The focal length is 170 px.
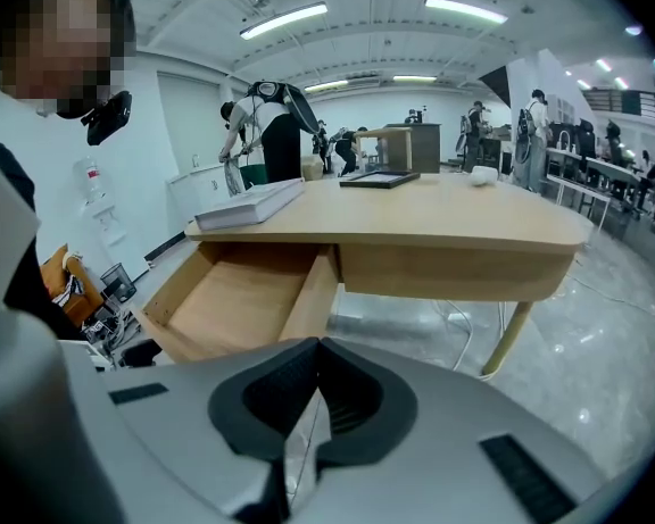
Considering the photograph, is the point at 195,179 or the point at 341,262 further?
the point at 195,179

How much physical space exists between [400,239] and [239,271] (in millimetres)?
336

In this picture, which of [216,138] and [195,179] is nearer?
[195,179]

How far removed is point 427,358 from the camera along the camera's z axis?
454 millimetres

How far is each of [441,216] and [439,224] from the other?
31 mm

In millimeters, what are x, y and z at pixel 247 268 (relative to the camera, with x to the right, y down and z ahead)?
(-179, 16, 364)

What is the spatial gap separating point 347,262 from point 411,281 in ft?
0.332

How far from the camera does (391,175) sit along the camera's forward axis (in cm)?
51.3

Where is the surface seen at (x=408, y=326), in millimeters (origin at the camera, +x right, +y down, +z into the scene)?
(285, 229, 559)

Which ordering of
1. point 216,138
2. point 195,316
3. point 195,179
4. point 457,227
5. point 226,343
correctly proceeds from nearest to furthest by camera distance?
point 457,227
point 226,343
point 195,316
point 195,179
point 216,138

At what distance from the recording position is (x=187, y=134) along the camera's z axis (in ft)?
6.088

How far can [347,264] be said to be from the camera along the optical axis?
0.874 ft

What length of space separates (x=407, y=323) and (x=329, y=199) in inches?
19.80

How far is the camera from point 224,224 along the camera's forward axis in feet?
0.977

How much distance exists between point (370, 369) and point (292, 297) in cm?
22.2

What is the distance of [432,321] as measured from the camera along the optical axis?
1.829ft

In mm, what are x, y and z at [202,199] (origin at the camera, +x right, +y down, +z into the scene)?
(-1515, -751, 1736)

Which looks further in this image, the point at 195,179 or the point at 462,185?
the point at 195,179

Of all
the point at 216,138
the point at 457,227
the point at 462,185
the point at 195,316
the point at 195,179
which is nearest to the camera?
the point at 457,227

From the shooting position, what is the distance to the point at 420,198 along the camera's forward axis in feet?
0.924

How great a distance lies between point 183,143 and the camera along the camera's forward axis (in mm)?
1851

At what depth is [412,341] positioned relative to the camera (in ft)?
1.680

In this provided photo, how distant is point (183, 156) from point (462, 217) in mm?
3361
